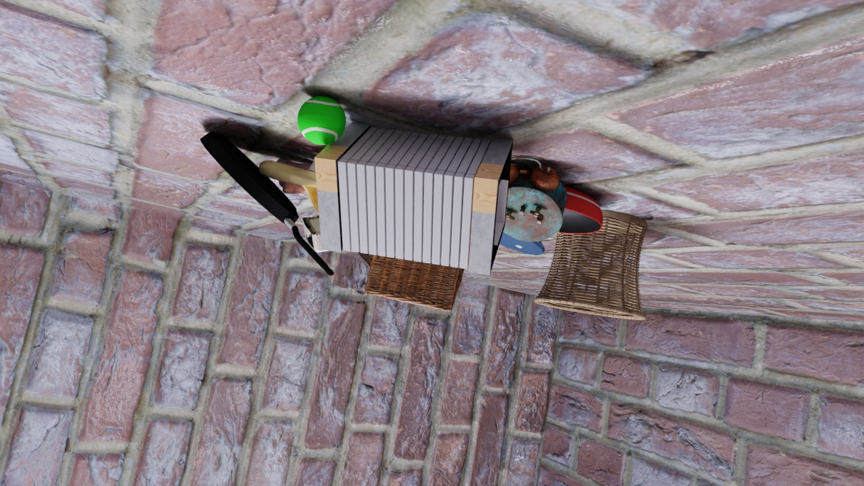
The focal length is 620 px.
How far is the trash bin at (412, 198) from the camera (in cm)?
89.0
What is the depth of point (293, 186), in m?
1.218
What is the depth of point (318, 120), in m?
0.811
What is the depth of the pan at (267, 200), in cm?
113.0
